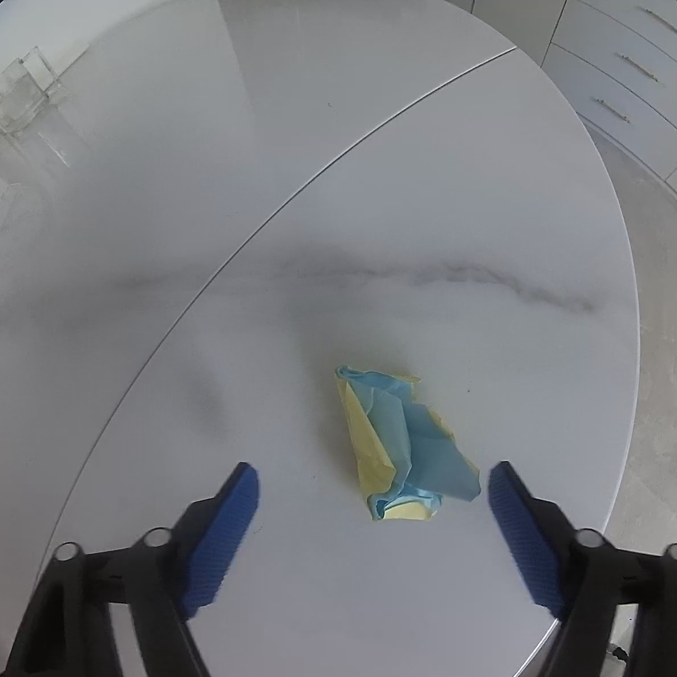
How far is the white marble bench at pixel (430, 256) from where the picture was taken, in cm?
approximately 15.6cm

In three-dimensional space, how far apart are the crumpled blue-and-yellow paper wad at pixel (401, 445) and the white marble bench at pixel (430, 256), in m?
approximately 0.090m

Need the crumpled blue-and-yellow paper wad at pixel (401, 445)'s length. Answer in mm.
approximately 55mm

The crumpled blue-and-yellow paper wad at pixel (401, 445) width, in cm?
approximately 3.3cm

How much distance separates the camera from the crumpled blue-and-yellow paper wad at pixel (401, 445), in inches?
approximately 4.5in

